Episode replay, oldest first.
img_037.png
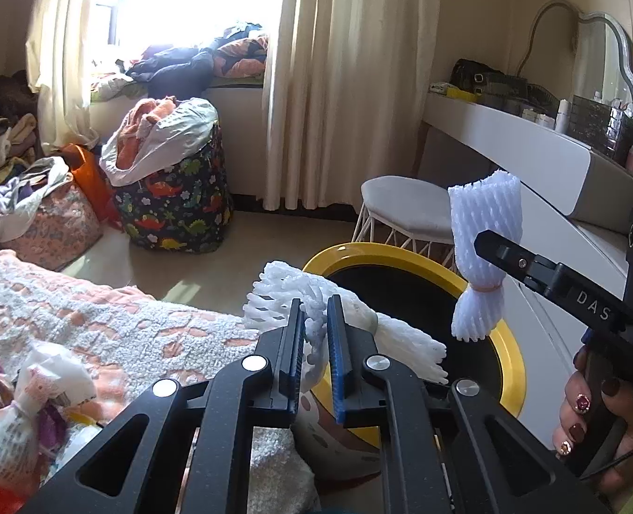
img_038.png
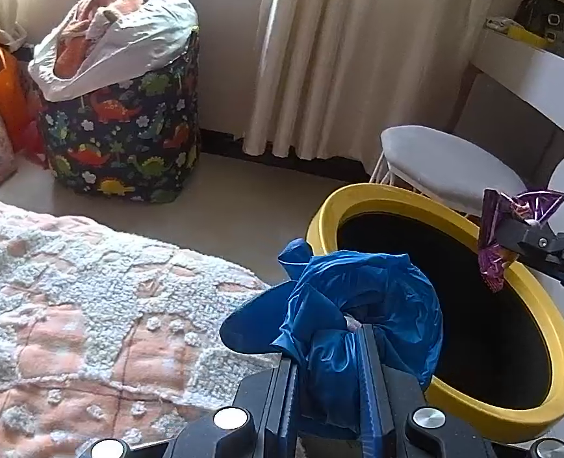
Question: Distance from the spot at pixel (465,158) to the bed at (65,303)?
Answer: 82.3 cm

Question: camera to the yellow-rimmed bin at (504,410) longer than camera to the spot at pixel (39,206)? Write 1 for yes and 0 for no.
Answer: 0

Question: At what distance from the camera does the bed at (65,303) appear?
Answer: 26.0 cm

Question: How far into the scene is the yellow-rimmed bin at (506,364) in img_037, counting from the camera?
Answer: 25.8 cm

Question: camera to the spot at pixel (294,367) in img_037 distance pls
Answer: 8.2 cm

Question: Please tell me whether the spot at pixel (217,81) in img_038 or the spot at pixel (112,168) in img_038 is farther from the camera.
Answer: the spot at pixel (217,81) in img_038

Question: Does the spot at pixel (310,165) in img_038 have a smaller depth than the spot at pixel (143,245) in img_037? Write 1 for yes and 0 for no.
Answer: 0

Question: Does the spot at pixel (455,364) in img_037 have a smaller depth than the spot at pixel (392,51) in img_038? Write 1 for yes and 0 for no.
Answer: 1

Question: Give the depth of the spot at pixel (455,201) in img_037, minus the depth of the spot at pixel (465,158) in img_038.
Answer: -64.5 cm

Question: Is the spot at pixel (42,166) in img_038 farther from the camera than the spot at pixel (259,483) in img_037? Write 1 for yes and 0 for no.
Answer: 1

